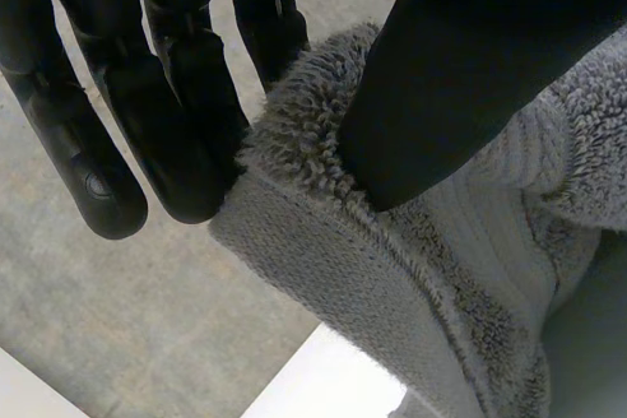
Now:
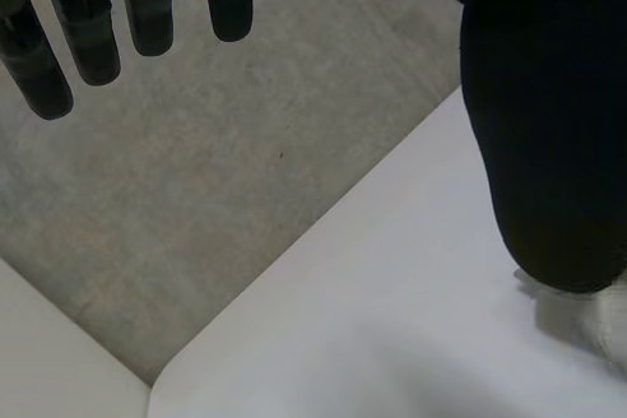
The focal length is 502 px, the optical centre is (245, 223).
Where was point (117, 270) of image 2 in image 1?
[143, 366]
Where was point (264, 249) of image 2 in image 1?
[293, 328]
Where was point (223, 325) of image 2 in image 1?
[258, 416]
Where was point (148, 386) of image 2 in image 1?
out of view
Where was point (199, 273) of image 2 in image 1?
[228, 360]
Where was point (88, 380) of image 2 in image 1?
out of view
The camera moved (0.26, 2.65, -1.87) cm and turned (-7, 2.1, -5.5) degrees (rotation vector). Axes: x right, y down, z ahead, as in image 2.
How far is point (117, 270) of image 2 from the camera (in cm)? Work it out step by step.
Match in image 1: (143, 366)
Lens distortion: small
Corrected for the turn = (143, 366) rotated by (7, -2.1, 5.5) degrees = (116, 292)
Disparity in y = 292 - 270 = 22 px
Pixels from centre = 292 - 223 = 69 px
Depth = (focal length * move down - pixels from centre * move ahead) / disparity = (502 * 2.65 - 69 * (-1.87)) / 22 = (1330.3 - (-129.03)) / 22 = 1459.33 / 22 = 66.3 cm
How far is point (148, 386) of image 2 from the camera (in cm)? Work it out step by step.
Match in image 1: out of view, so can't triangulate
Depth by eye ≈ 68.5 cm
